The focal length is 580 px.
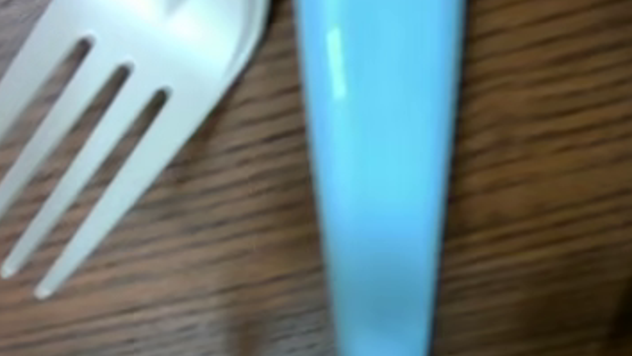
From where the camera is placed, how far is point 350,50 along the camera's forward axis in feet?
0.270

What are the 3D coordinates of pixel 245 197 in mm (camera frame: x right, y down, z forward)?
(-11, 3, 97)

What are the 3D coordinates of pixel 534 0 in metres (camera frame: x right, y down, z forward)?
(0.031, -0.025, 0.083)

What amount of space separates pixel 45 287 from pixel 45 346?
0.045 feet

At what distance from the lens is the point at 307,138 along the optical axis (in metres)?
0.093

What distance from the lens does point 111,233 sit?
10.2cm

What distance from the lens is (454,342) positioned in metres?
0.101

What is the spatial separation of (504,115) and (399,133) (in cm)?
1.7

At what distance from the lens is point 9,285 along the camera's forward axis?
108mm

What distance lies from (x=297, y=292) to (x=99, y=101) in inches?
1.76

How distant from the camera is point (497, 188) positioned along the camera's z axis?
0.092 m

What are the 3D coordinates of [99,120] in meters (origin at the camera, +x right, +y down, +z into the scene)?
(-0.034, -0.009, 0.096)

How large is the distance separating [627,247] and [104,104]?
88 millimetres

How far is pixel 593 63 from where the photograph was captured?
84 mm

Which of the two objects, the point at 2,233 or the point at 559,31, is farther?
the point at 2,233

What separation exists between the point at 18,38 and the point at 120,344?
0.181 feet

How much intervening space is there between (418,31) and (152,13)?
0.125 ft

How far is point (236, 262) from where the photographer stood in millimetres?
101

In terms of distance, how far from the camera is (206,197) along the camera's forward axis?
0.322ft
